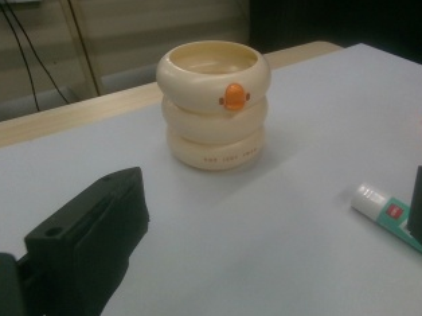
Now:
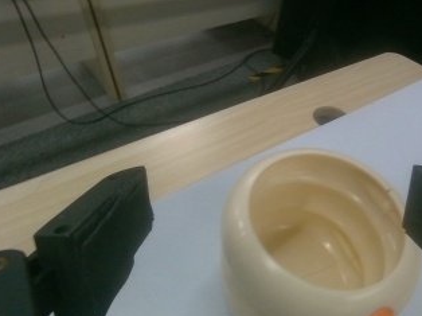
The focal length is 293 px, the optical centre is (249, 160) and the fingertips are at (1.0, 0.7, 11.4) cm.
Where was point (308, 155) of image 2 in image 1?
[209, 42]
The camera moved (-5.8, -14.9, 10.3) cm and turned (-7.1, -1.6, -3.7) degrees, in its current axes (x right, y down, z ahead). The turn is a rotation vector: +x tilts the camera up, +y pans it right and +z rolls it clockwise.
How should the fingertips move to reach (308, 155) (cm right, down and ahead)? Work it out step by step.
Same point in image 1: (209, 42)
Lens distortion: small
Without the rotation = (209, 42) rotated by (7.1, 1.6, 3.7) degrees = (224, -4)
Parallax in y = -4 - 155 = -159 px
Pixels from centre = -4 - 160 = -164 px
Depth = (focal length * move down - pixels from centre * move ahead) / parallax = (293 * (-14.9) - (-164) * 10.3) / (-159) = (-4365.7 - (-1689.2)) / (-159) = -2676.5 / (-159) = 16.8 cm
Right of the camera = (x - centre x) * depth / focal length = (308 - 249) * 16.8 / 293 = 3.4 cm
Down from the camera = (y - centre y) * depth / focal length = (155 - 160) * 16.8 / 293 = -0.3 cm
From the fingertips = (right, down, depth) - fingertips = (3.4, -0.3, 16.8) - (1.0, 0.7, 11.4) = (2.4, -1.0, 5.4) cm
Is that point where the fingertips would close? no
